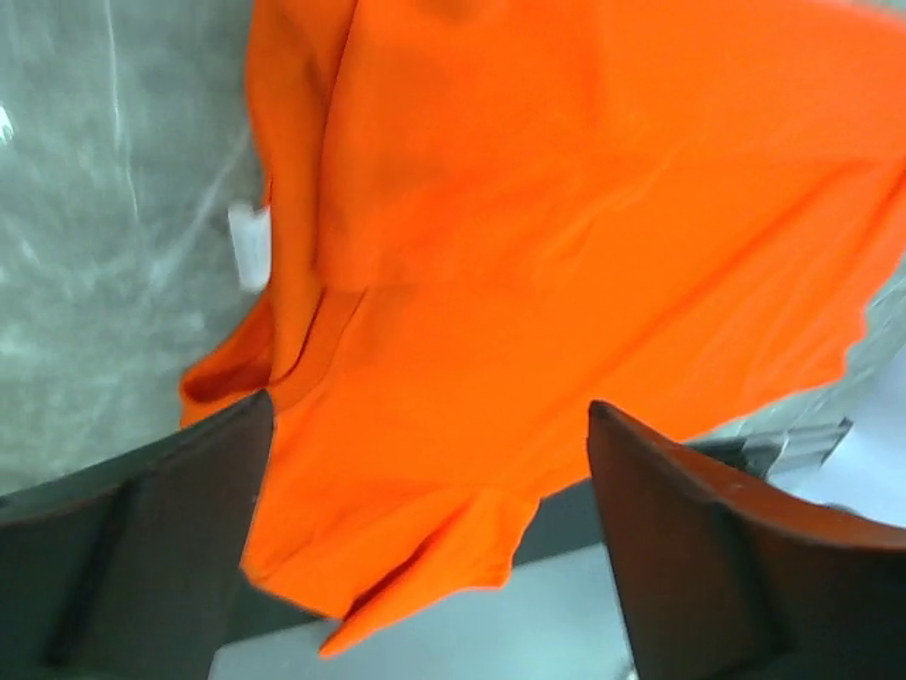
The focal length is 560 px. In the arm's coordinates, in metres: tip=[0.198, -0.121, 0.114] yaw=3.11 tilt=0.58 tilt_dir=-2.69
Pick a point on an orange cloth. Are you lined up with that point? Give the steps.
Orange cloth: at (545, 208)
Where the gripper would land: (317, 265)
Error right in the image ≈ 0.113 m
Error up in the image ≈ -0.001 m
Image right, in the arm's axes = (cos(yaw), sin(yaw)) = (cos(3.11), sin(3.11)) = (-1.000, 0.032)
Image up, in the arm's axes = (-sin(yaw), cos(yaw)) = (-0.032, -1.000)
Move = error right × image right + error up × image up = 0.113 × (-1.000, 0.032) + (-0.001) × (-0.032, -1.000) = (-0.113, 0.005) m
New position = tip + move = (0.198, -0.121) + (-0.113, 0.005) = (0.085, -0.116) m
Length of the move = √((-0.113)² + 0.005²) = 0.113 m
Lined up (within 0.02 m)? 0.113 ≥ 0.02, so no
